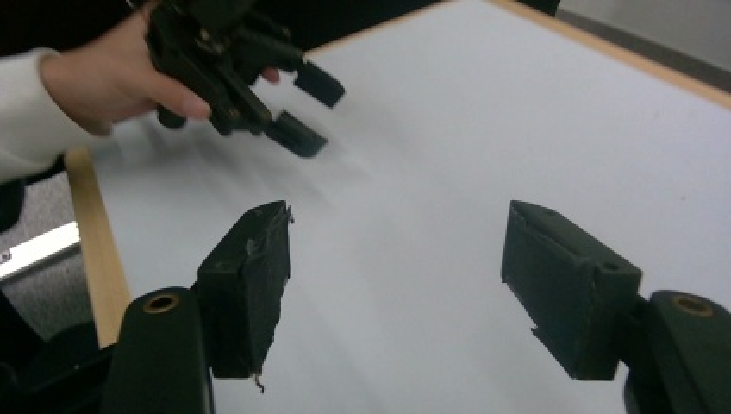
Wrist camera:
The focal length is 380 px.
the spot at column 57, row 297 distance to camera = 975 mm.
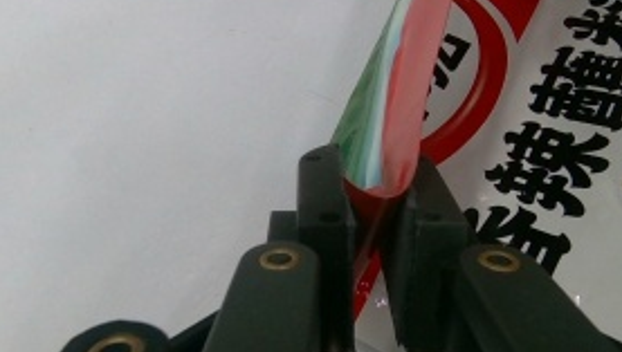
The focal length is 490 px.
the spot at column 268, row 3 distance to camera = 187 mm.
